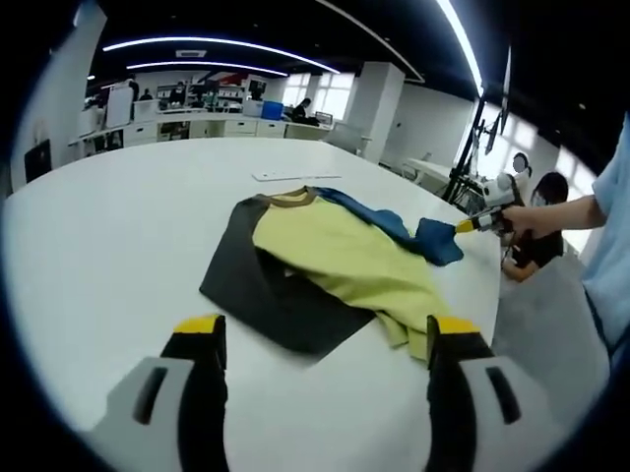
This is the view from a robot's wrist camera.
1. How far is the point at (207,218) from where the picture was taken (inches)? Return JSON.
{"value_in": 12.0}
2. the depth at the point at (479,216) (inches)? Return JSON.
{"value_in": 14.8}
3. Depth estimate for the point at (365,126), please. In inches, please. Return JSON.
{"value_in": 152.7}
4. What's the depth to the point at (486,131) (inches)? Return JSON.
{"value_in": 51.0}
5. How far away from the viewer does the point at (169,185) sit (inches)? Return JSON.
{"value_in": 14.5}
